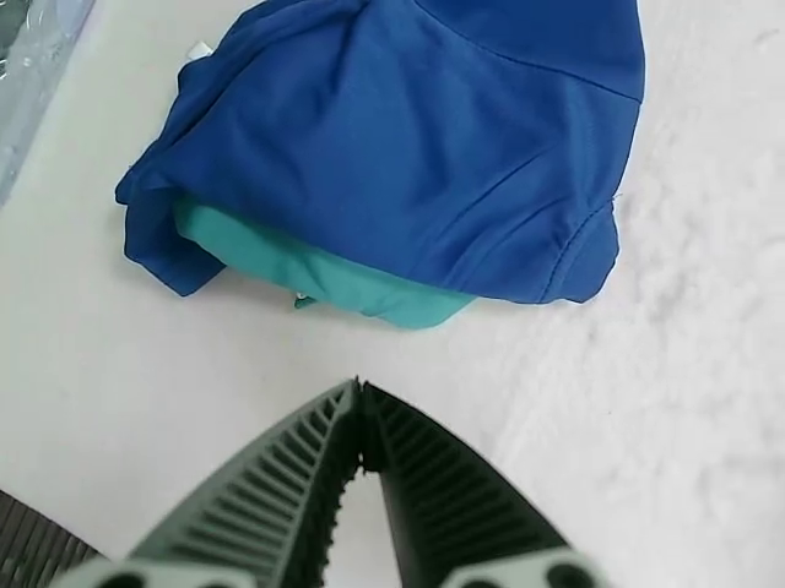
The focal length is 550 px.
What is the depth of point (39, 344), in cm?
34.8
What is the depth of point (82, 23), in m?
0.372
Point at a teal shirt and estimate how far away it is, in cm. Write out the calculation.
Pixel: (331, 276)
Endpoints: (177, 225), (447, 318)
Span in pixels = √((447 - 177)² + (318 - 225)²) = 286 px
True span ≈ 13.9 cm
Distance from the camera = focal length · true span / span in pixels = 550 · 13.9 / 286 = 26.7 cm
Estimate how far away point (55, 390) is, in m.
0.341
